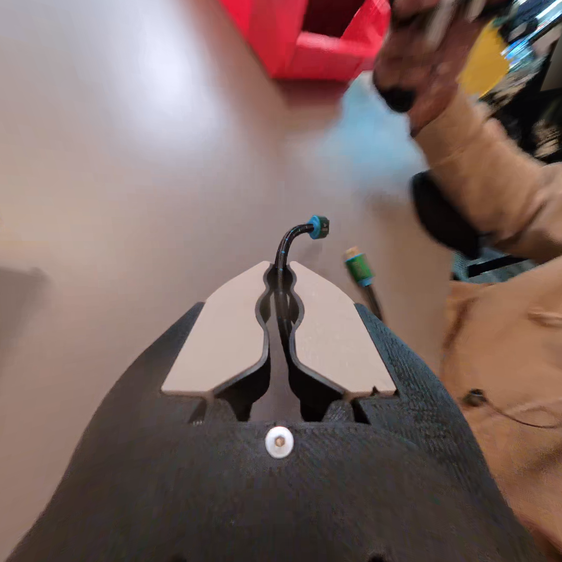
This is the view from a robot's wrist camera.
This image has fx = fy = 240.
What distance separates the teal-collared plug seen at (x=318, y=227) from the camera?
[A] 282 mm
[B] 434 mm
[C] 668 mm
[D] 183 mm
[D]
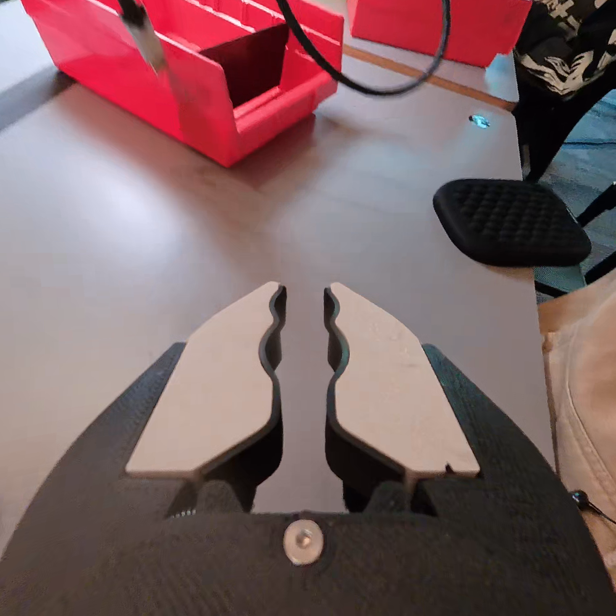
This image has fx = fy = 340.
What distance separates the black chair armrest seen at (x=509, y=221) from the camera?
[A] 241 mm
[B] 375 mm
[B]
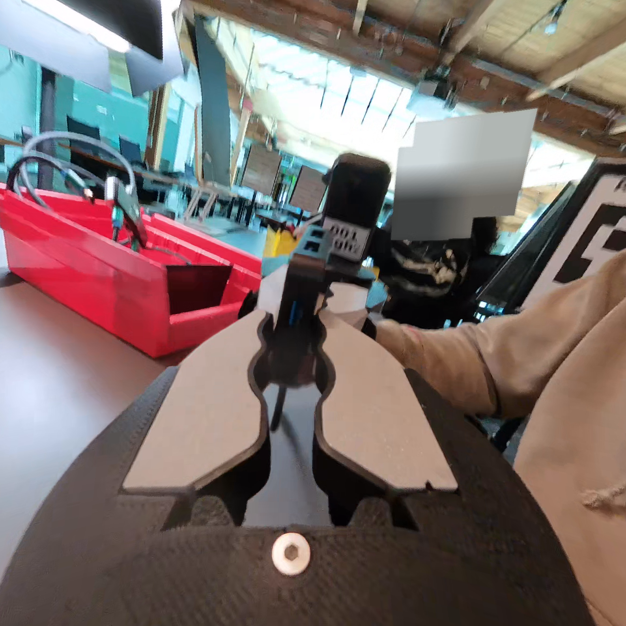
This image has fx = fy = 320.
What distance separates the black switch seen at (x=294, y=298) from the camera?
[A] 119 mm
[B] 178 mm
[A]
